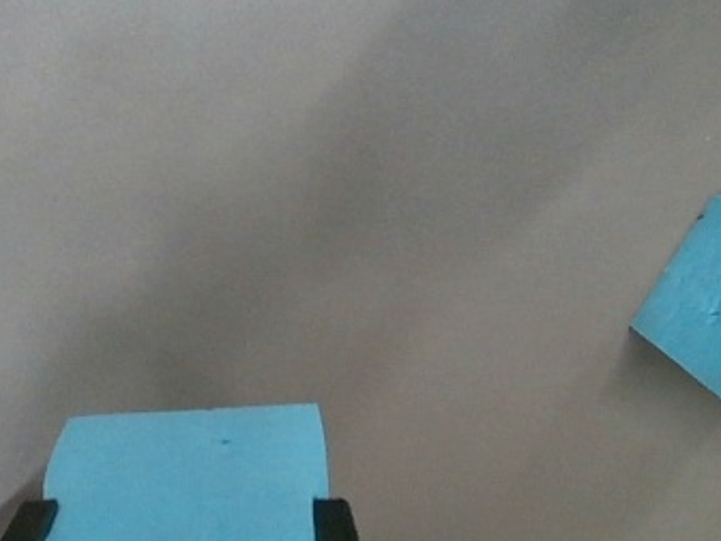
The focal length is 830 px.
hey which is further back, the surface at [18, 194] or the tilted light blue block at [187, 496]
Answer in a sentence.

Of the two, the surface at [18, 194] and the tilted light blue block at [187, 496], the farther is the surface at [18, 194].

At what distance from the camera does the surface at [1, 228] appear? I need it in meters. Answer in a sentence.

The camera sees the surface at [1, 228] at a depth of 0.287 meters.

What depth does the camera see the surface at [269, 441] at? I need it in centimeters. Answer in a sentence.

The distance from the camera to the surface at [269, 441] is 17.5 centimeters.

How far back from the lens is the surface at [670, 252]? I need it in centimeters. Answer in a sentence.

Along the camera's viewing axis, the surface at [670, 252] is 32.9 centimeters out.

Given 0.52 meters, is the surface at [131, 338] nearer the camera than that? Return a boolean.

True

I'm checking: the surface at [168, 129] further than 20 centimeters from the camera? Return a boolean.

True

